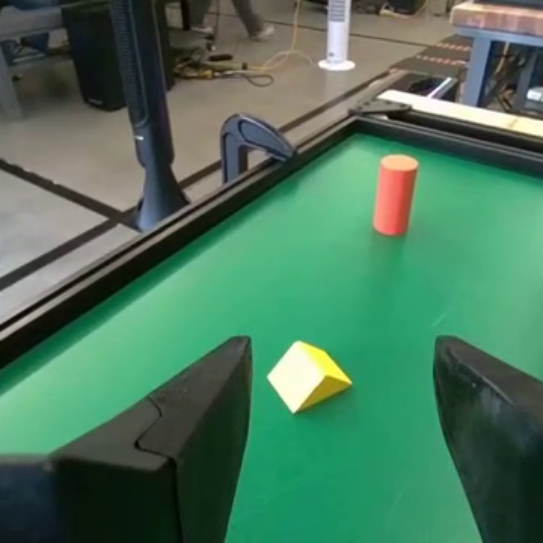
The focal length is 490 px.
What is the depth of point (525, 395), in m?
0.076
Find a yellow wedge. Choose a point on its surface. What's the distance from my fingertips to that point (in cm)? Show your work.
Where the fingertips would meet: pixel (348, 361), depth ≈ 11.0 cm
Yellow wedge: pixel (311, 374), depth ≈ 26.7 cm
Forward = object depth − fingertip depth = 26.7 − 11.0 = 15.7 cm
Right of the fingertips ≈ -0.6 cm
Down from the fingertips ≈ 3.5 cm
Total distance = √(forward² + right² + down²) = √(15.7² + (-0.6)² + 3.5²) = 16.1 cm
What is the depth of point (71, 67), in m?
3.759
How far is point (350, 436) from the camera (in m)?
0.258
